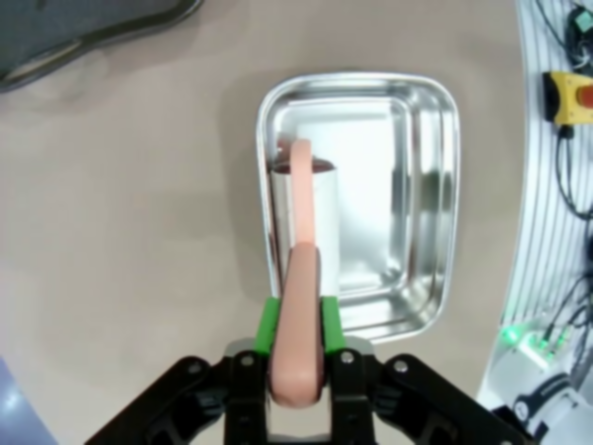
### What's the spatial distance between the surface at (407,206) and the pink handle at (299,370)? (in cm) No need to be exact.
19

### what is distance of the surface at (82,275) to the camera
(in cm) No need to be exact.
26

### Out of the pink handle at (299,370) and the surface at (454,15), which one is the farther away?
surface at (454,15)

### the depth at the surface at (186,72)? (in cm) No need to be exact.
22

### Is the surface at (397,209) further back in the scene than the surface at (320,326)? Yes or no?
Yes

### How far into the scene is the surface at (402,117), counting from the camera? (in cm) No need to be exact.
24

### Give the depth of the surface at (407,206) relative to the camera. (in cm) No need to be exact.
26

